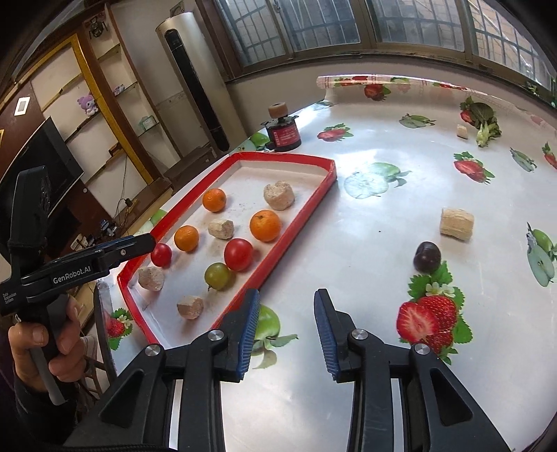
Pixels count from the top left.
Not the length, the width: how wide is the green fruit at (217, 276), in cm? About 2.6 centimeters
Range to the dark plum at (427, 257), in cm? About 15.2 centimeters
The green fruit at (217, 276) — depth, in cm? About 20.5 centimeters
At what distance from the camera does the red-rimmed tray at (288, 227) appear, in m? About 0.208 meters
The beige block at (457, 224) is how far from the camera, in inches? About 6.2 inches
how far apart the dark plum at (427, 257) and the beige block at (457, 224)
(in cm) About 5.5 centimeters
